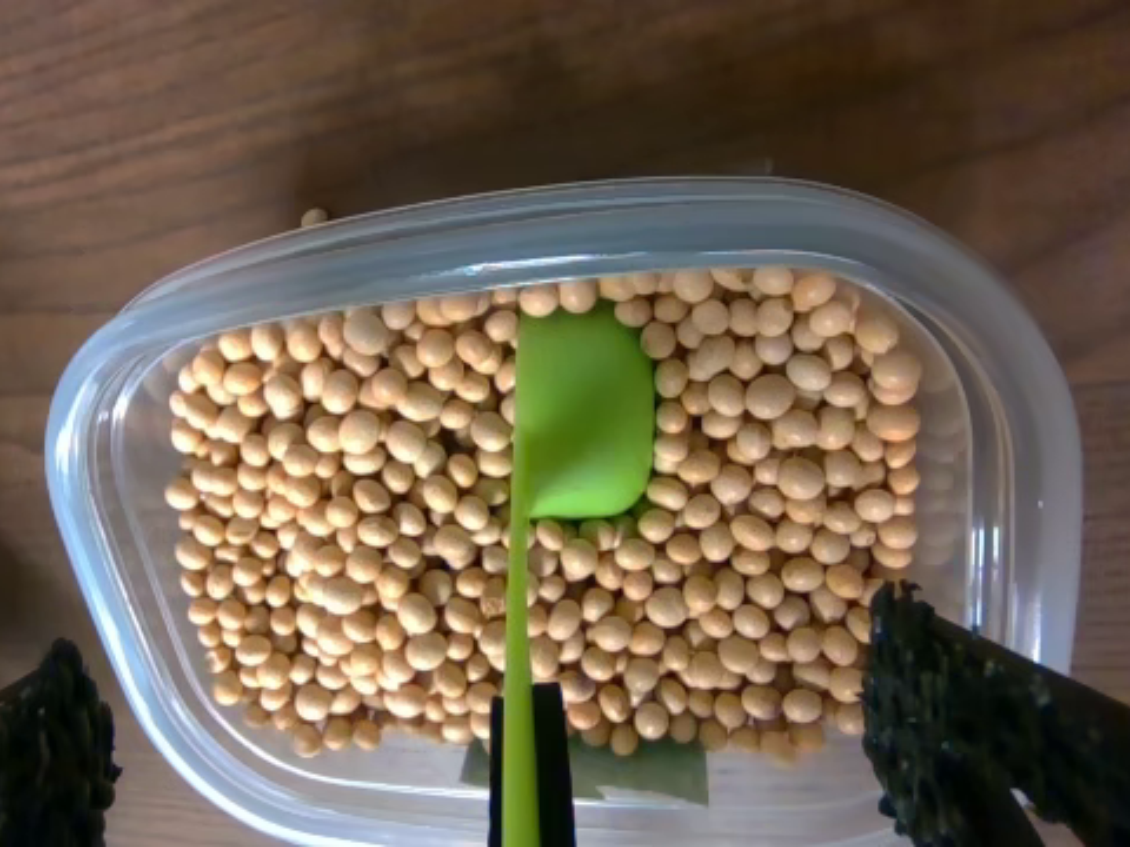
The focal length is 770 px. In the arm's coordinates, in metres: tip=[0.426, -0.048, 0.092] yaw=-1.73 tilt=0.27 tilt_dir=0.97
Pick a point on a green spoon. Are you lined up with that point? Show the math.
Green spoon: at (582, 462)
Spot straight below the gripper: (524, 526)
Offset right in the image ~ 0.011 m
Offset up in the image ~ 0.015 m
Image right, in the arm's axes = (cos(yaw), sin(yaw)) = (cos(-1.73), sin(-1.73)) = (-0.159, -0.987)
Image up, in the arm's axes = (-sin(yaw), cos(yaw)) = (0.987, -0.159)
Move = offset right * image right + offset up * image up = 0.011 * (-0.159, -0.987) + 0.015 * (0.987, -0.159) = (0.013, -0.013) m
Goal = tip + move = (0.426, -0.048) + (0.013, -0.013) = (0.439, -0.061) m
Length of the move = sqrt(0.013**2 + (-0.013)**2) = 0.018 m
Lined up (within 0.02 m)? 0.018 < 0.02, so yes
